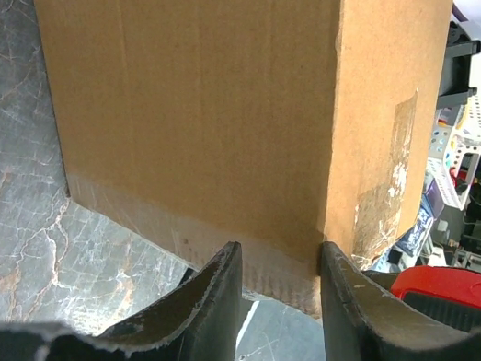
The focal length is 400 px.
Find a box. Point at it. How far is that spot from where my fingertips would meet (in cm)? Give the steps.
Where the fingertips would meet: pixel (278, 246), depth: about 14.9 cm
Box: pixel (243, 85), depth: about 14.1 cm
Ahead = object depth - fingertip depth = 14.1 - 14.9 = -0.8 cm
Right of the fingertips: about -1.2 cm
Down from the fingertips: about -5.8 cm
Distance = sqrt(ahead^2 + right^2 + down^2) = sqrt((-0.8)^2 + (-1.2)^2 + (-5.8)^2) = 6.0 cm
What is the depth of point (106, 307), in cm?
30.1
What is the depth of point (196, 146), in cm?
16.5
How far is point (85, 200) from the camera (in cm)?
24.4
